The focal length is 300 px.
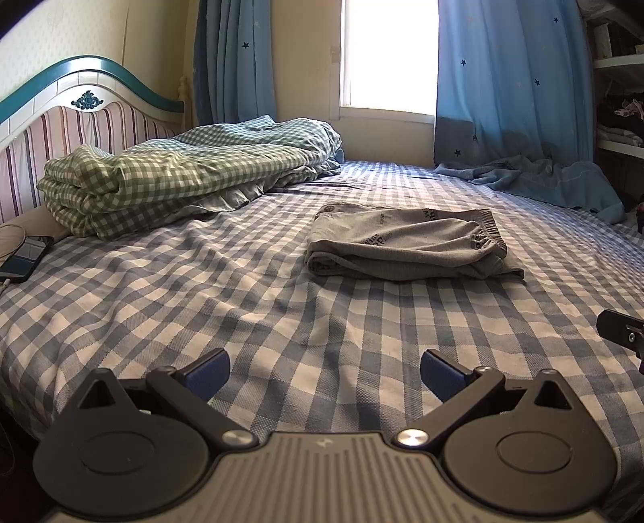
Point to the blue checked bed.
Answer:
(250,305)

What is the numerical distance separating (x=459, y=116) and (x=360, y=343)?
57.78 inches

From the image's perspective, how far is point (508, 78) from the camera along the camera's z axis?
41.45 inches

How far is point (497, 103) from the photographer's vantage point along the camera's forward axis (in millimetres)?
1122

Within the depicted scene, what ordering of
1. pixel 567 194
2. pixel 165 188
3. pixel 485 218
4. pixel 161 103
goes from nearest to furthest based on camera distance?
1. pixel 485 218
2. pixel 165 188
3. pixel 567 194
4. pixel 161 103

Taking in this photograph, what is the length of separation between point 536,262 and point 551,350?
0.783 feet

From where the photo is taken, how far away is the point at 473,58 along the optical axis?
1.049 metres

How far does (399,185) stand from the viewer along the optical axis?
2.842ft

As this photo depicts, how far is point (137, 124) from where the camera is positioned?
0.982m

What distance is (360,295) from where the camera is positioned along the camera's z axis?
0.285 meters

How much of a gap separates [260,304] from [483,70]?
1.558 m

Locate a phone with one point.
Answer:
(24, 257)

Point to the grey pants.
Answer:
[407,245]

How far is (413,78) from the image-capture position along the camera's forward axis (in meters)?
1.219

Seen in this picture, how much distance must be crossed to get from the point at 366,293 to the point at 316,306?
0.059m

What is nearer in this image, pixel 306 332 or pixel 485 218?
pixel 306 332

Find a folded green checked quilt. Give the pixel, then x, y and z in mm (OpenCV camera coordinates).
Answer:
[173,177], at (-267, -178, 454)

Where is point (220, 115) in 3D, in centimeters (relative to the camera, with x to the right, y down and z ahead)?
(-52.1, -80.9, 125.6)

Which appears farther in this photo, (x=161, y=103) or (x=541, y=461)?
(x=161, y=103)

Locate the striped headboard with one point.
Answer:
[76,124]

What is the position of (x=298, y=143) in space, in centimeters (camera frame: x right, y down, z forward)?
(-8.6, -41.5, 84.7)

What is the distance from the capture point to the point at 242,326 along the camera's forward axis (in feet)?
0.742
